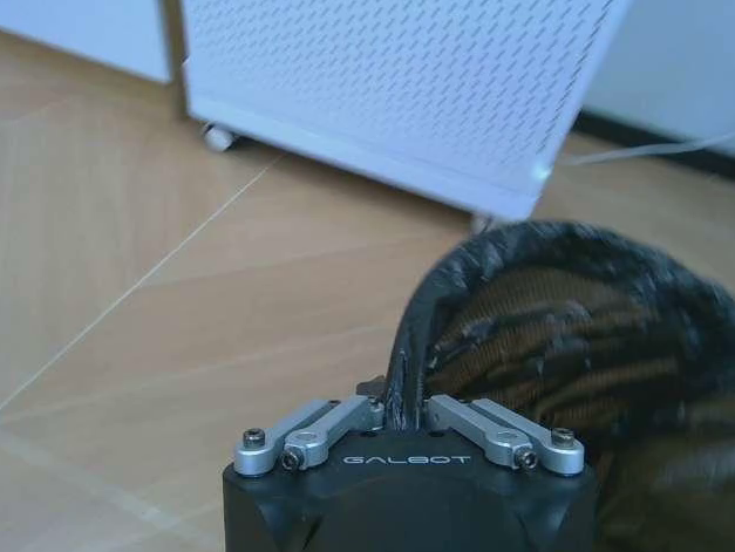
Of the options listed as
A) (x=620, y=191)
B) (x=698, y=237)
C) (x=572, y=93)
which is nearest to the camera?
(x=572, y=93)

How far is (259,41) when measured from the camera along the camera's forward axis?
624mm

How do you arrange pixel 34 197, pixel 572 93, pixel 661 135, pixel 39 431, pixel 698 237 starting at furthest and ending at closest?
pixel 661 135, pixel 698 237, pixel 34 197, pixel 572 93, pixel 39 431

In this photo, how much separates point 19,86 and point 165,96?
0.25 metres

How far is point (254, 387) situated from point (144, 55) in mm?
587

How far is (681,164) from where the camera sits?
3.090 feet

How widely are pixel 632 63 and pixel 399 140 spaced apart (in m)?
0.63

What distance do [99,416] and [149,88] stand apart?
67.2cm

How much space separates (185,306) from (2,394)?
184 millimetres

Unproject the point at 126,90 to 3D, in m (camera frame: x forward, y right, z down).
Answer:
(0.838, -0.439, -0.337)

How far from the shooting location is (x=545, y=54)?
52.2 centimetres

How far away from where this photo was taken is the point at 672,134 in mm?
984

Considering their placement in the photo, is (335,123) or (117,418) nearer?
(117,418)

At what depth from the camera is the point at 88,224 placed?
602mm

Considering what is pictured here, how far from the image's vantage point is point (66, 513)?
1.203 ft

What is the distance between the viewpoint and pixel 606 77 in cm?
97.9

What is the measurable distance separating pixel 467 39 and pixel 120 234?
493 mm

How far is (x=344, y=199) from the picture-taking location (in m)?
0.72

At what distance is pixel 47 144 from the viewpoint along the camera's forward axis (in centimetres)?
71.6

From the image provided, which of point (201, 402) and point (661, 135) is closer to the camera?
point (201, 402)

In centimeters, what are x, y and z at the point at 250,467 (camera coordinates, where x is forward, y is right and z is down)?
(12.2, -3.1, 5.1)

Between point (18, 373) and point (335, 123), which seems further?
point (335, 123)

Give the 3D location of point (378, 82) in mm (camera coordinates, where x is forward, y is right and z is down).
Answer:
(607, 14, -253)
